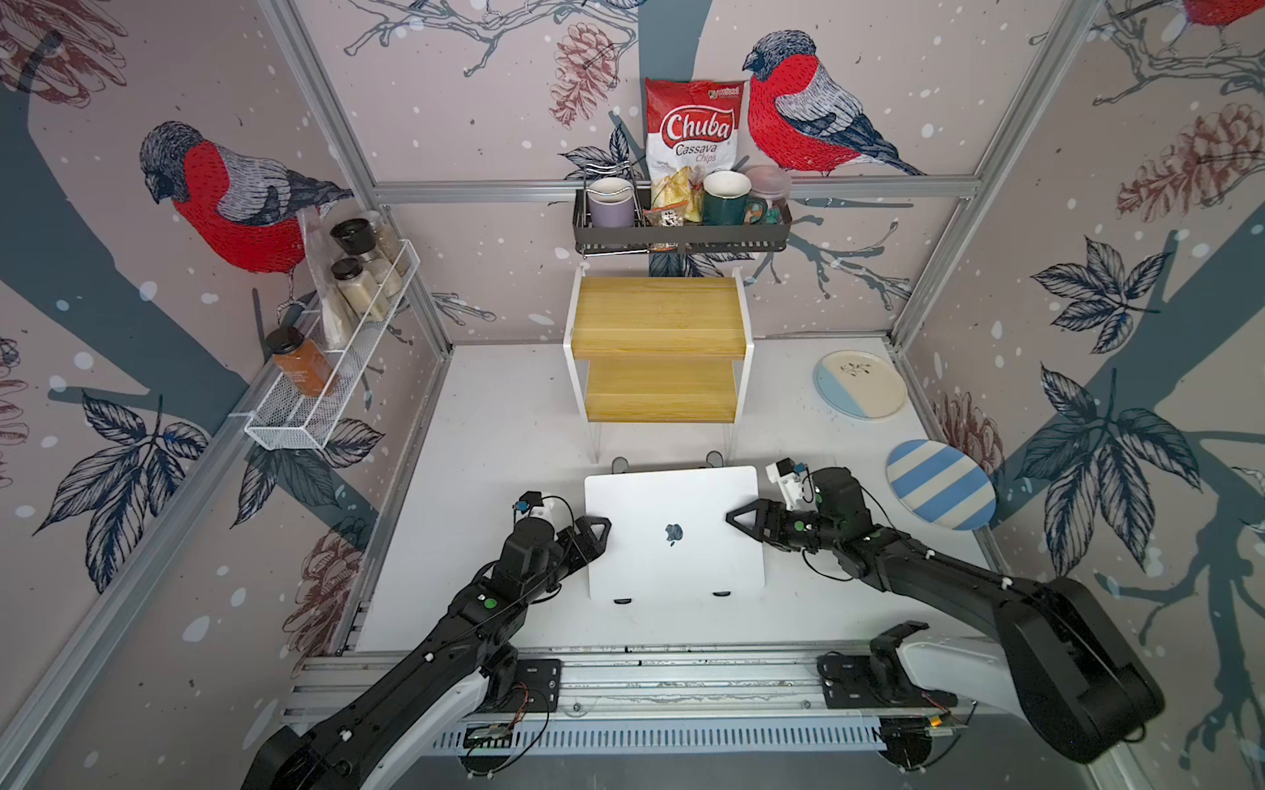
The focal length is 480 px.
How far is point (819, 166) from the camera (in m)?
0.960
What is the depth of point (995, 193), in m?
0.936
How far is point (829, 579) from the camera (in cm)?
73.8
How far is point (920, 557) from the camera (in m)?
0.585
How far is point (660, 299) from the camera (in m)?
0.846
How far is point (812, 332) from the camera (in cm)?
128.7
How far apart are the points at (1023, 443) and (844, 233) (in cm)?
54.7
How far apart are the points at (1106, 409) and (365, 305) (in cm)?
116.2
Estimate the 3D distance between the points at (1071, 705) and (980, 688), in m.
0.131
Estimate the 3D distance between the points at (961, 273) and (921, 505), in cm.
51.1
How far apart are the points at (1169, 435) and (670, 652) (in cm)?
77.0
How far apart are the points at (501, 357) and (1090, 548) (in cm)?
121.2
